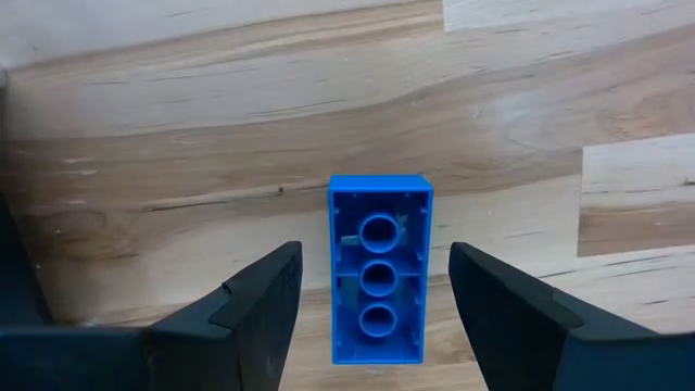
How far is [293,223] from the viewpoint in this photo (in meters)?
0.135

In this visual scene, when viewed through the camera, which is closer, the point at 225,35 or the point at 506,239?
the point at 225,35

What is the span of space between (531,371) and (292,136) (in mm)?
98

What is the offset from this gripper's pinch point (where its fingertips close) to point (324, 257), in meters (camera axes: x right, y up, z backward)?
(-0.020, -0.004, -0.029)

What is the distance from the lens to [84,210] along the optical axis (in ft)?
0.437

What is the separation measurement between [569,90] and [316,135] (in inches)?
3.53

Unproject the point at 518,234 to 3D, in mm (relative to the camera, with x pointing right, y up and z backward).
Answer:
(66, -14, -136)

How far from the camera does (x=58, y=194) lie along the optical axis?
0.131 m

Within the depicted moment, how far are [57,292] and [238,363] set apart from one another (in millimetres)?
131

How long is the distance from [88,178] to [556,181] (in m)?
0.174

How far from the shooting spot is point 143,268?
0.140 m

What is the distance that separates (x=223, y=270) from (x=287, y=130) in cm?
6.2

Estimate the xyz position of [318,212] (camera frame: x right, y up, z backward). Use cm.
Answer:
(-1.2, -0.5, -13.3)

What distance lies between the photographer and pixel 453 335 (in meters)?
0.149

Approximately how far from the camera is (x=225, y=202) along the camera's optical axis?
0.132 metres

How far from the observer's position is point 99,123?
12.4 cm

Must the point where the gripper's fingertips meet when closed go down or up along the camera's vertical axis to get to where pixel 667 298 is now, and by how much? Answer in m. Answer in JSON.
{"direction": "down", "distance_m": 0.022}

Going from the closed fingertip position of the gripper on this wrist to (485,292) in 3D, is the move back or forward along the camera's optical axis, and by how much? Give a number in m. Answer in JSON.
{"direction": "back", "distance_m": 0.026}

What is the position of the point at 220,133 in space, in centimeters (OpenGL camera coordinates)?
(-4.6, 2.3, -12.5)

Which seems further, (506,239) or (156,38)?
(506,239)

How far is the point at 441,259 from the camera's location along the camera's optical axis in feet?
0.456

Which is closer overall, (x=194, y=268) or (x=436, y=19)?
(x=436, y=19)

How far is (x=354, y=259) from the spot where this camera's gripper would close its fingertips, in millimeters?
10

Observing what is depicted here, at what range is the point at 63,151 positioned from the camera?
0.127 m

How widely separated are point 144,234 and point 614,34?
183mm
